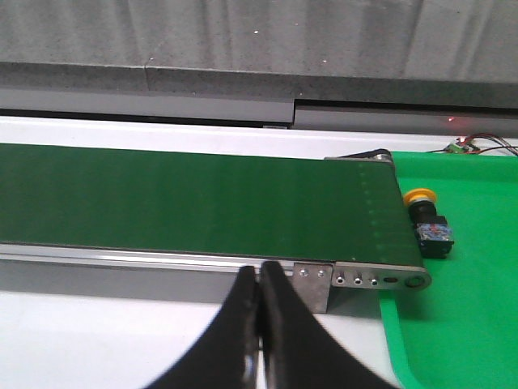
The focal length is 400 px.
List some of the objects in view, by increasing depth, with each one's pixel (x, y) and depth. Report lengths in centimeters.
- green mat: [460, 331]; 36.1 cm
- dark green board: [323, 210]; 38.7 cm

